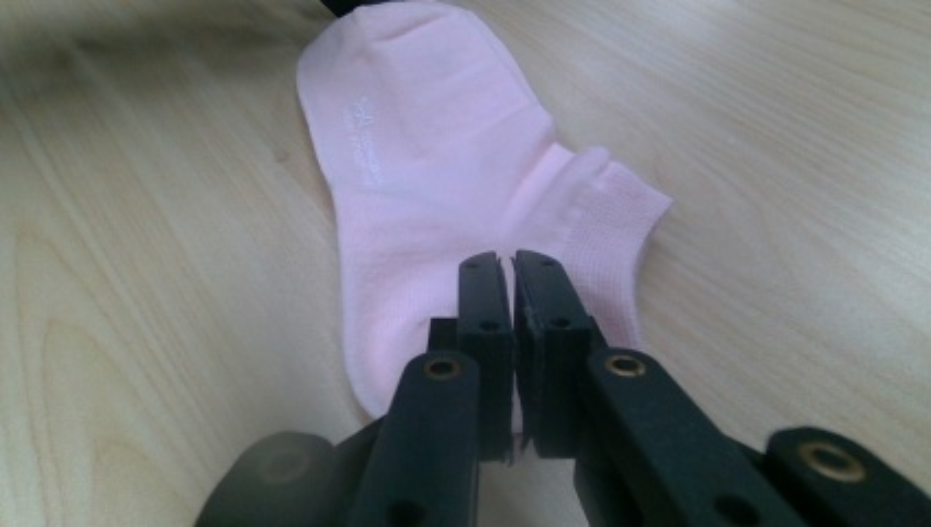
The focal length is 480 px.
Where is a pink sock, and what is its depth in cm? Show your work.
Pixel: (457, 181)
Endpoints: (338, 216), (620, 167)
Span in the image = sqrt((620 - 338)^2 + (216 - 167)^2) = 286 px
Real span: about 9.0 cm
Depth = focal length * real span / span in the image = 480 * 9.0 / 286 = 15.1 cm
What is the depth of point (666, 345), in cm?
12.7
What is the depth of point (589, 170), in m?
0.152
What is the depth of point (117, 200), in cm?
16.0
